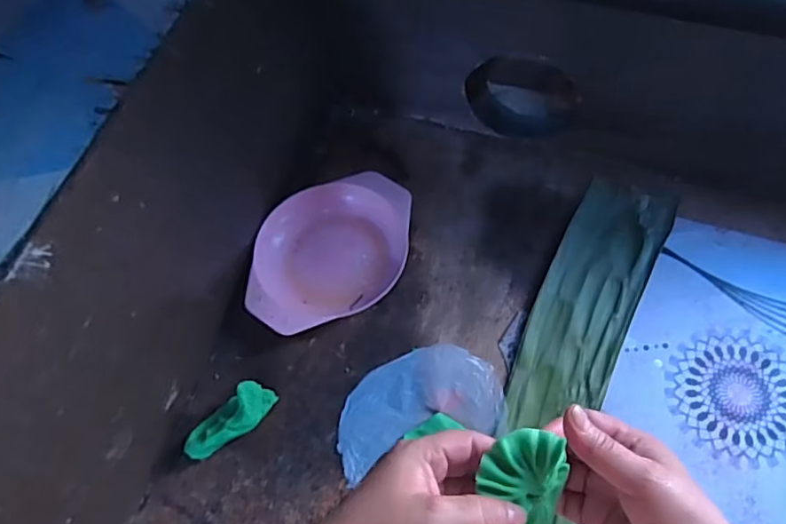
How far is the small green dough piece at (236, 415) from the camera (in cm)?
51.2
